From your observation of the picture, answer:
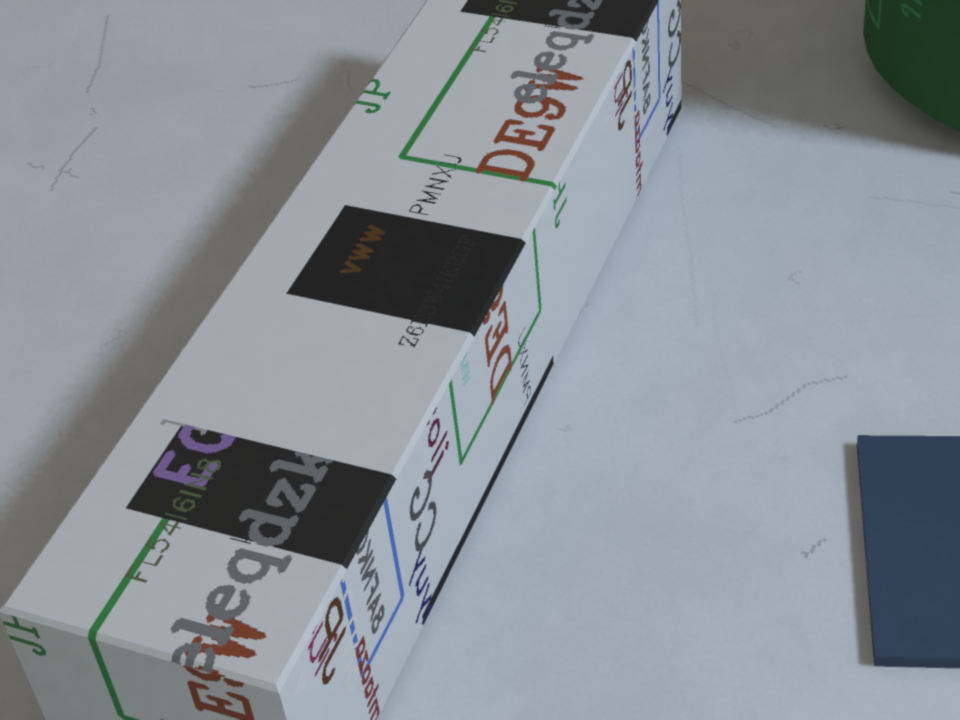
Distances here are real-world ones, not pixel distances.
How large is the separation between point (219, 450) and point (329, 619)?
3.7 cm

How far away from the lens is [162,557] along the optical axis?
27.1cm

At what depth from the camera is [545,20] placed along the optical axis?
1.194 feet

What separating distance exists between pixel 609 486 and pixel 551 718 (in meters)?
0.051

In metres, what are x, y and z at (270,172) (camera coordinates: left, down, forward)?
(0.047, -0.042, 0.400)

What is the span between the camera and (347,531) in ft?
0.891

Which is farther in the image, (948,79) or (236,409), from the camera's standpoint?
(948,79)

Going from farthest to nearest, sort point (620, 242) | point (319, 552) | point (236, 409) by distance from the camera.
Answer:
point (620, 242) > point (236, 409) > point (319, 552)

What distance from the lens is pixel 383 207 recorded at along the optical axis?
326 millimetres

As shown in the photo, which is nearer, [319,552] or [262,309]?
[319,552]

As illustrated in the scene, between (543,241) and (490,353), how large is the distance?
2.7cm

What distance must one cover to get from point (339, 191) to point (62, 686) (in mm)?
104

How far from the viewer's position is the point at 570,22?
1.190ft

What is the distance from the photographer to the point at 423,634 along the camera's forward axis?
1.004 ft

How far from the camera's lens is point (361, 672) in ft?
0.926

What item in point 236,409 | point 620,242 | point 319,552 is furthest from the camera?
point 620,242

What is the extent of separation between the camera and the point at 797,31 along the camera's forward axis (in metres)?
0.422

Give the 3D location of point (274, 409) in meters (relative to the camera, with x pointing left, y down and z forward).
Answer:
(0.033, 0.008, 0.291)

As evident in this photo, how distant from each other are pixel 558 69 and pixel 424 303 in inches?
2.74

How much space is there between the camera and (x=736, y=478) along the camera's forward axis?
1.067 feet

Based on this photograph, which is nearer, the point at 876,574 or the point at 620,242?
the point at 876,574

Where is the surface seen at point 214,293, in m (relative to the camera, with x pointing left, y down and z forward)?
(0.055, -0.014, 0.373)
